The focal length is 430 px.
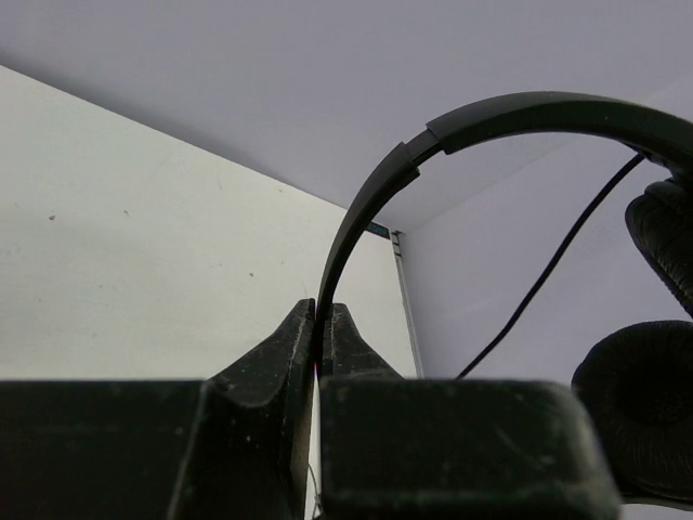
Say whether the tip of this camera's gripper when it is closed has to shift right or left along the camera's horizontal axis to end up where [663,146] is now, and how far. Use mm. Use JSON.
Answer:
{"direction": "right", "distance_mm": 90}

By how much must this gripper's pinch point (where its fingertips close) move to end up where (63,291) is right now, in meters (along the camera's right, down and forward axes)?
(-0.320, 0.016, 0.349)

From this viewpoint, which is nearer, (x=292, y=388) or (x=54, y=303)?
(x=292, y=388)

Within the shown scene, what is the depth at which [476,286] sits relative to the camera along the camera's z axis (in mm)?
906

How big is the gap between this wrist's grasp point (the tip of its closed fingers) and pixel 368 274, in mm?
764

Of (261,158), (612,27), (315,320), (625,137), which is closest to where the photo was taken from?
(625,137)

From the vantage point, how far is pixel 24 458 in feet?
0.102

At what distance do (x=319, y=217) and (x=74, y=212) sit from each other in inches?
17.73

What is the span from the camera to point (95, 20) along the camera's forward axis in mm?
525

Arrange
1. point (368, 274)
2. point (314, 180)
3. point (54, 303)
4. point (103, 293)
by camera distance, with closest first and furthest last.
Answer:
point (54, 303), point (103, 293), point (314, 180), point (368, 274)

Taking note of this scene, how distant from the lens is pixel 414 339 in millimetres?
945

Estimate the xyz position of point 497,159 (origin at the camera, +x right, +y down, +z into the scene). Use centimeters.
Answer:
(32.1, -21.1, 85.5)

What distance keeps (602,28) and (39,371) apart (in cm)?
84.6

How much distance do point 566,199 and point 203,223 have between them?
26.30 inches

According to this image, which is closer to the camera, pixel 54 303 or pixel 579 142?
pixel 54 303

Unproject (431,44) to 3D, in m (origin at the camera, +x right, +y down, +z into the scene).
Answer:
(0.133, -0.313, 0.603)

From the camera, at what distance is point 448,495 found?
3.0 cm

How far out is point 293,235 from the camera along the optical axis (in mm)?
803

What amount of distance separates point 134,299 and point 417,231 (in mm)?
700

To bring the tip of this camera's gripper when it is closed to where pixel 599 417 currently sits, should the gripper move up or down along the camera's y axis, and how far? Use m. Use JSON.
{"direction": "down", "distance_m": 0.042}

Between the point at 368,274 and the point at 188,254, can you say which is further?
the point at 368,274

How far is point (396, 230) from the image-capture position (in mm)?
1066

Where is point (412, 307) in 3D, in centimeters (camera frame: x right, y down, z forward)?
(17.5, 10.2, 101.2)

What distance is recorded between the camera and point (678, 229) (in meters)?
0.124

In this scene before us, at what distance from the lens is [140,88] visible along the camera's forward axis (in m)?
0.620

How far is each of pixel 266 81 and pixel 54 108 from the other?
0.968 ft

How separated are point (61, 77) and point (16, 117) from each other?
0.302ft
